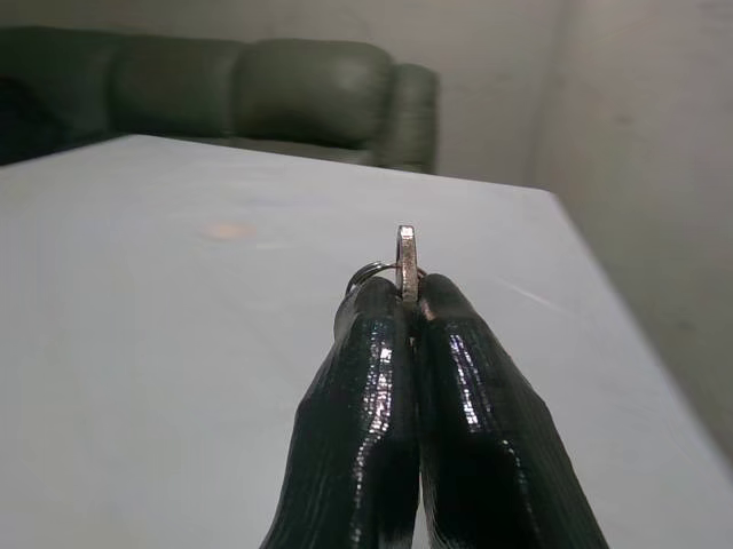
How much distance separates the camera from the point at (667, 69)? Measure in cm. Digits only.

77.2

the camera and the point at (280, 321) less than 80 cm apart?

Yep

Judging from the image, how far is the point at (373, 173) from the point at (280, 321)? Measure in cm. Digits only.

57.4

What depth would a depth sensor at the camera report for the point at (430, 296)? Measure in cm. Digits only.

8.5

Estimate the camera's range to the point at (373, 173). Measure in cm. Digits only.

86.6

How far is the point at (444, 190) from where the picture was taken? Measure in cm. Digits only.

81.9

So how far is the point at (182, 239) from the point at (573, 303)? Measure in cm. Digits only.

37.0

